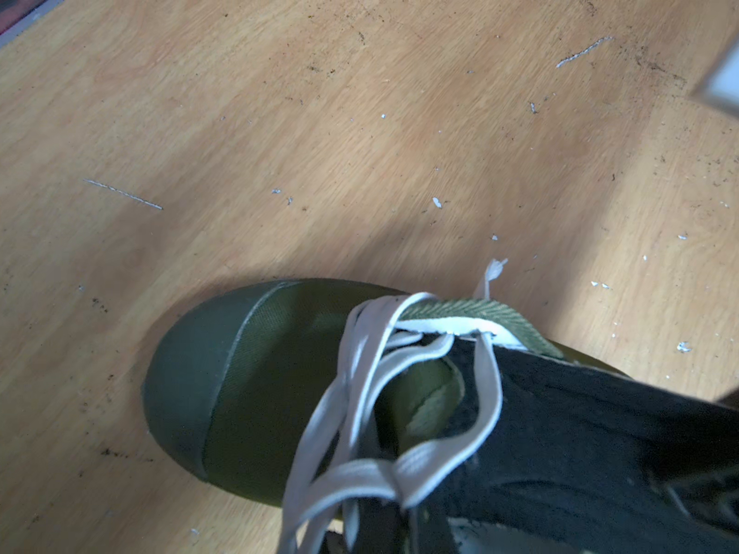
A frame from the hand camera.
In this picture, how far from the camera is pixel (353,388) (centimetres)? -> Along the camera's viewing axis, pixel (353,388) is 9.5cm out.
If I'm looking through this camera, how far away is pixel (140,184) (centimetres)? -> The range from the camera to pixel (140,184) is 20.4cm.
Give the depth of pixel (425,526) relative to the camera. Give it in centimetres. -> The depth of pixel (425,526) is 6.2cm.
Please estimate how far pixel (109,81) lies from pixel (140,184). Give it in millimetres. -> The distance of pixel (109,81) from pixel (140,184) is about 77mm.
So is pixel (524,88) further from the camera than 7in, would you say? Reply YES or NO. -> YES.
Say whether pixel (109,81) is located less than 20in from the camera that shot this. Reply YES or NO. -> YES.
